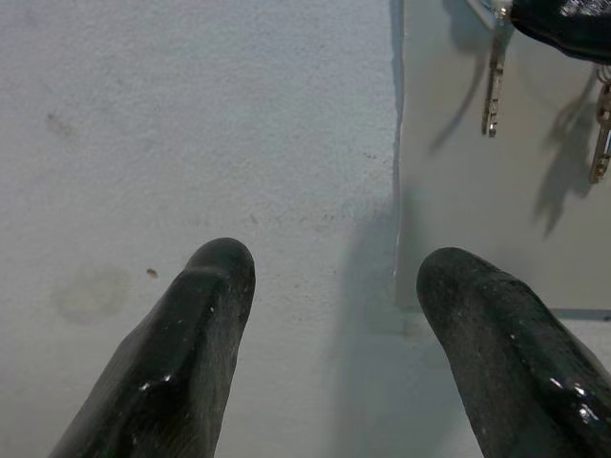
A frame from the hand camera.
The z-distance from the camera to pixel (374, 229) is 27 centimetres.
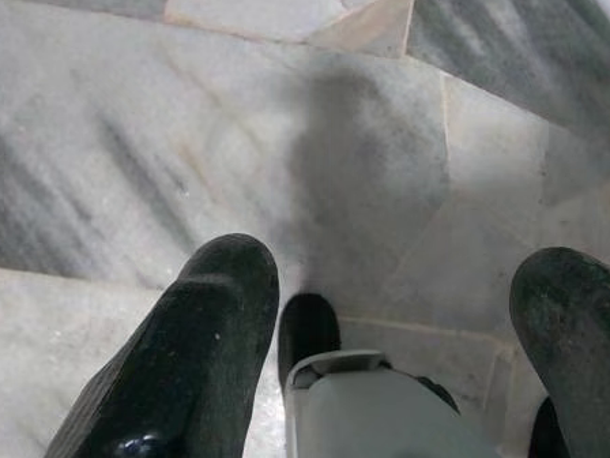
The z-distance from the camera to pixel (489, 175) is 65 centimetres.
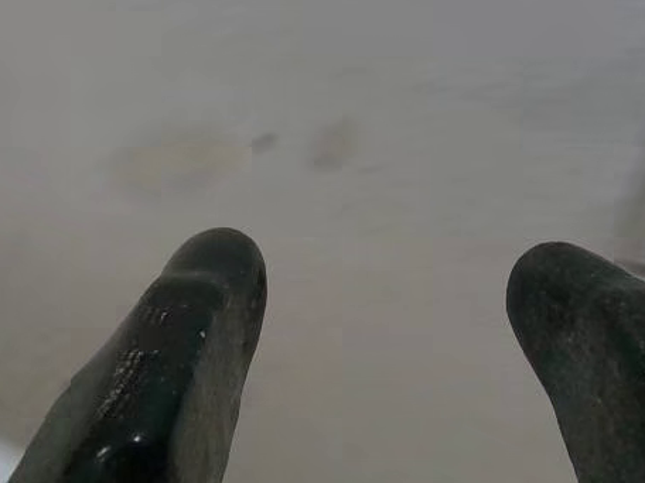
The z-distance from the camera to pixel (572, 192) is 26 centimetres.
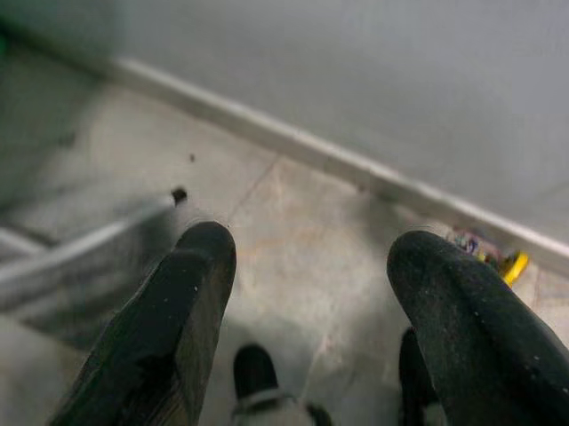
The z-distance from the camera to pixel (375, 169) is 64 centimetres.
